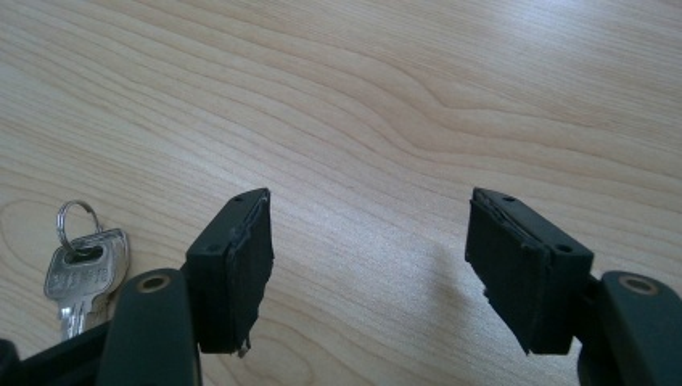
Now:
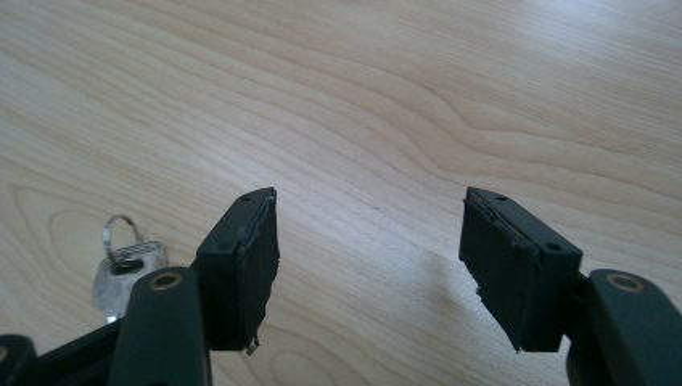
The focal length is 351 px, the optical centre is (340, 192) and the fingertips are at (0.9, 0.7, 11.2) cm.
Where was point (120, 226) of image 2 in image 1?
[77, 214]
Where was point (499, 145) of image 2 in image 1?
[473, 123]
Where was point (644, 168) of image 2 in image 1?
[613, 141]
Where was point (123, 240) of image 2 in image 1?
[80, 228]
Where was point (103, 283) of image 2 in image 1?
[57, 274]
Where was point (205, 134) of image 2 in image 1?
[171, 118]
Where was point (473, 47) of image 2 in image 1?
[444, 29]
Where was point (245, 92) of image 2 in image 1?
[213, 76]
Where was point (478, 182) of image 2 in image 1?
[453, 160]
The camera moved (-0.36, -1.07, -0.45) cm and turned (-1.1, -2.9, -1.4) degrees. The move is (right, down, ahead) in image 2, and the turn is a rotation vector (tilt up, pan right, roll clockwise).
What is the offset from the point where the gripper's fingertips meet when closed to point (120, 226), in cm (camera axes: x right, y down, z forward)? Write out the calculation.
Match in image 1: (77, 214)
Lens distortion: small
Without the rotation = (77, 214) rotated by (1.1, 2.9, 1.4) degrees = (104, 201)
Parallax in y = 201 - 226 = -25 px
Pixels from centre = 201 - 192 = 9 px
Depth = (focal length * move down - pixels from centre * move ahead) / parallax = (351 * (-1.07) - 9 * (-0.45)) / (-25) = (-375.57 - (-4.05)) / (-25) = -371.52 / (-25) = 14.9 cm
Right of the camera = (x - centre x) * depth / focal length = (120 - 340) * 14.9 / 351 = -9.3 cm
Down from the camera = (y - centre y) * depth / focal length = (226 - 192) * 14.9 / 351 = 1.4 cm
Offset = (right, down, depth) - fingertips = (-9.3, 1.4, 14.9) - (0.9, 0.7, 11.2) = (-10.2, 0.7, 3.7) cm
Between the fingers? no
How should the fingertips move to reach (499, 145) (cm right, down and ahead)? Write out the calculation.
Match in image 1: (473, 123)
Lens distortion: small
Without the rotation = (473, 123) rotated by (1.1, 2.9, 1.4) degrees = (496, 118)
Parallax in y = 118 - 145 = -27 px
Pixels from centre = 118 - 192 = -74 px
Depth = (focal length * move down - pixels from centre * move ahead) / parallax = (351 * (-1.07) - (-74) * (-0.45)) / (-27) = (-375.57 - 33.3) / (-27) = -408.87 / (-27) = 15.1 cm
Right of the camera = (x - centre x) * depth / focal length = (499 - 340) * 15.1 / 351 = 6.8 cm
Down from the camera = (y - centre y) * depth / focal length = (145 - 192) * 15.1 / 351 = -2.0 cm
Offset = (right, down, depth) - fingertips = (6.8, -2.0, 15.1) - (0.9, 0.7, 11.2) = (5.9, -2.7, 3.9) cm
Between the fingers? no
